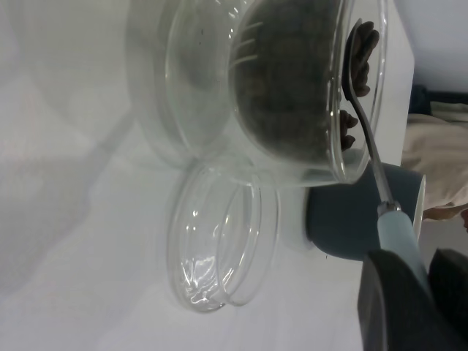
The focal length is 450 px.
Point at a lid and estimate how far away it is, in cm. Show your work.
Pixel: (223, 230)
Endpoints: (198, 310), (238, 184)
Size in pixels = √((238 − 198)² + (310 − 184)²) = 132 px
True size ≈ 7.9 cm
Distance = focal length × true size ÷ size in pixels = 450 × 7.9 ÷ 132 = 26.9 cm
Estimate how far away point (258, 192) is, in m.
0.313
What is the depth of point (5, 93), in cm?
13.6
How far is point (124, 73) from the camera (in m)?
0.180
